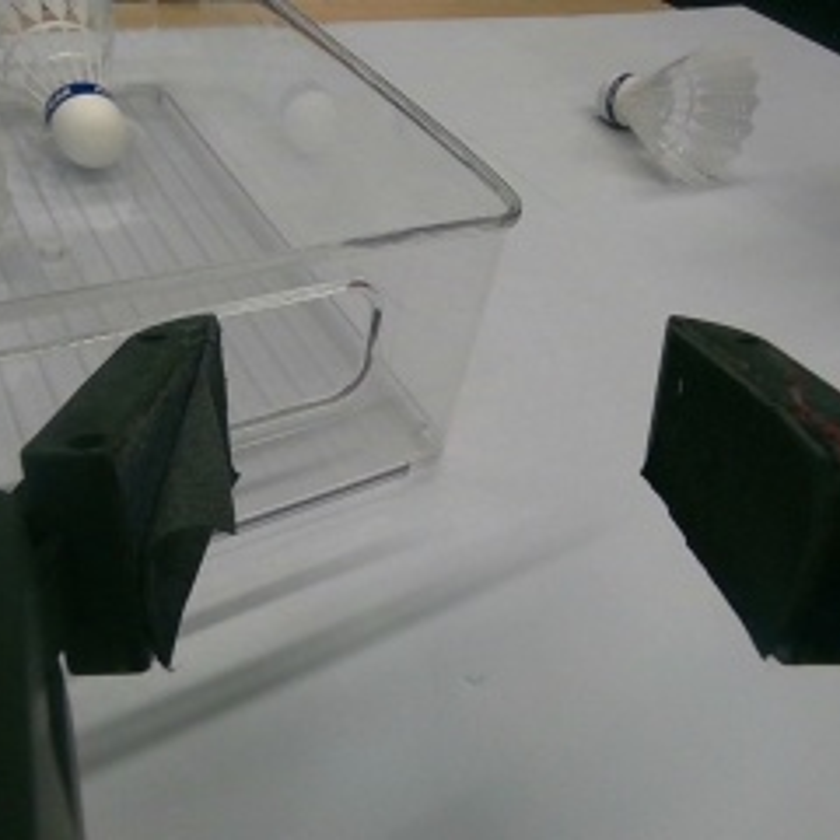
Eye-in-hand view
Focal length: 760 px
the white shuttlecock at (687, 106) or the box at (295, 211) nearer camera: the box
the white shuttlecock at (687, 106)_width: 76mm
